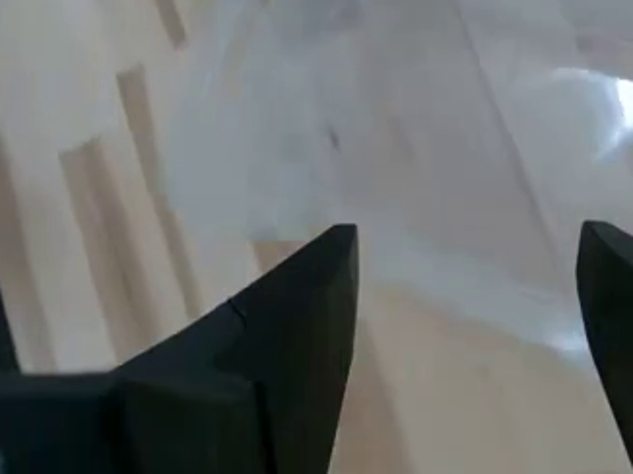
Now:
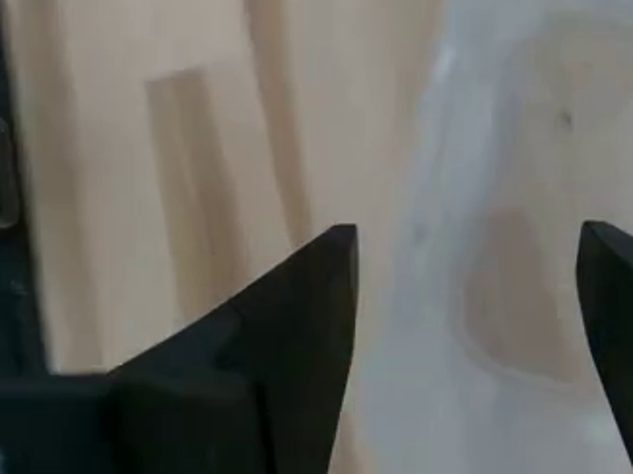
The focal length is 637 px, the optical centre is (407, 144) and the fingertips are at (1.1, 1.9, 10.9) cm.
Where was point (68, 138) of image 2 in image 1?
[12, 201]
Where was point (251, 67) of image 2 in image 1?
[129, 134]
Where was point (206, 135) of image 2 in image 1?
[105, 184]
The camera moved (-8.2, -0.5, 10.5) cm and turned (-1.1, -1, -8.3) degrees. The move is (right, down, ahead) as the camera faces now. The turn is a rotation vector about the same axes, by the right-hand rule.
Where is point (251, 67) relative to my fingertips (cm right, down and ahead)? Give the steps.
Same point in image 1: (129, 134)
Lens distortion: small
Without the rotation = (129, 134) rotated by (1.1, 1, 8.3) degrees = (147, 83)
Parallax in x = 147 − 251 = -104 px
Pixels from centre = 147 − 407 = -260 px
Depth = (focal length × move right − pixels from centre × move ahead) ÷ parallax = (637 × (-8.2) − (-260) × 10.5) ÷ (-104) = (-5223.4 − (-2730)) ÷ (-104) = -2493.4 ÷ (-104) = 24.0 cm
Right of the camera = (x − centre x) × depth ÷ focal length = (251 − 407) × 24.0 ÷ 637 = -5.9 cm
Down from the camera = (y − centre y) × depth ÷ focal length = (67 − 144) × 24.0 ÷ 637 = -2.9 cm
From the fingertips = (right, down, depth) − fingertips = (-5.9, -2.9, 24.0) − (1.1, 1.9, 10.9) = (-7.0, -4.8, 13.1) cm
If I closed now, would that point be between the fingertips? no
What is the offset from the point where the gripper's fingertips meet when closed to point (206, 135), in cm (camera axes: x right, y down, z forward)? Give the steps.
Same point in image 1: (105, 184)
Lens distortion: small
Without the rotation = (105, 184) rotated by (1.1, 1, 8.3) degrees = (117, 129)
Parallax in x = 117 − 206 = -89 px
Pixels from centre = 117 − 407 = -290 px
Depth = (focal length × move right − pixels from centre × move ahead) ÷ parallax = (637 × (-8.2) − (-290) × 10.5) ÷ (-89) = (-5223.4 − (-3045)) ÷ (-89) = -2178.4 ÷ (-89) = 24.5 cm
Right of the camera = (x − centre x) × depth ÷ focal length = (206 − 407) × 24.5 ÷ 637 = -7.7 cm
Down from the camera = (y − centre y) × depth ÷ focal length = (135 − 144) × 24.5 ÷ 637 = -0.3 cm
From the fingertips = (right, down, depth) − fingertips = (-7.7, -0.3, 24.5) − (1.1, 1.9, 10.9) = (-8.8, -2.2, 13.6) cm
If I closed now, would that point be between the fingertips? no
